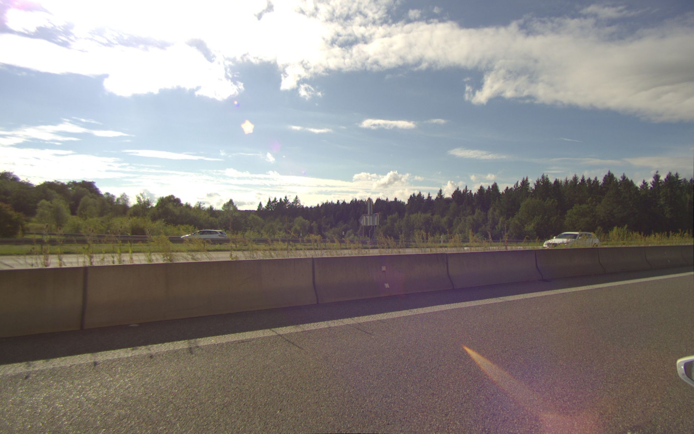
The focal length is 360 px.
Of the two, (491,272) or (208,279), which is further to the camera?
(491,272)

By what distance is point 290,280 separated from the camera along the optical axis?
6523mm

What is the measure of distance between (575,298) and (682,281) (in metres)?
4.87

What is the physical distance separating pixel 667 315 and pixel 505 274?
3642mm

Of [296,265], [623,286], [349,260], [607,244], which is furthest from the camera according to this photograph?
[607,244]

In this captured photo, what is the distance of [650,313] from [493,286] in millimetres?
2924

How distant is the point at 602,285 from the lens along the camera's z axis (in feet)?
28.6

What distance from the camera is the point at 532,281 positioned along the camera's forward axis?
30.8ft

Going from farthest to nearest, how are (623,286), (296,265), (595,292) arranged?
(623,286), (595,292), (296,265)

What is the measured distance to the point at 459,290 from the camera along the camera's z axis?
795 cm

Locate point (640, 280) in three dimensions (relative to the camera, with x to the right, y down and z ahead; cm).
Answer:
(791, 160, 968)

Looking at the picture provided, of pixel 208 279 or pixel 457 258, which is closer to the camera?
pixel 208 279

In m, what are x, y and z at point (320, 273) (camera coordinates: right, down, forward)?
(-0.57, 0.99, 6.84)

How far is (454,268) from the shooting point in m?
8.67

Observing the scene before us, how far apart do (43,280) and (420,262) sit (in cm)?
663

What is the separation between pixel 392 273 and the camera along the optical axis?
25.4ft

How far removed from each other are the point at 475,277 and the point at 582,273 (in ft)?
14.8

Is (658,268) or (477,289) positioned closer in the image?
(477,289)

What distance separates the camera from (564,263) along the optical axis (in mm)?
10977

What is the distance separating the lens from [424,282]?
26.3 ft

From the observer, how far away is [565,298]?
7230mm

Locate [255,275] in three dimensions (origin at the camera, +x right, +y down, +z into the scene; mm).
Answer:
(-1638, 934, 6219)

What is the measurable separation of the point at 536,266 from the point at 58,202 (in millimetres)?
96933
